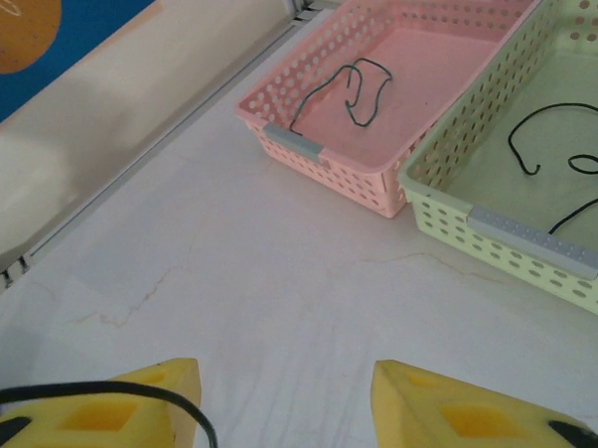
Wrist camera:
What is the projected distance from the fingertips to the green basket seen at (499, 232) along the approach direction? 16.3cm.
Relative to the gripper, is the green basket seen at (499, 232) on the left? No.
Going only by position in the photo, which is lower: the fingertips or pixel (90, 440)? Pixel (90, 440).
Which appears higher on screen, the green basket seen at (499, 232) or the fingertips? The green basket seen at (499, 232).
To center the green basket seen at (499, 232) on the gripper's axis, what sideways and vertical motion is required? Right 14.2cm, then down 4.0cm.
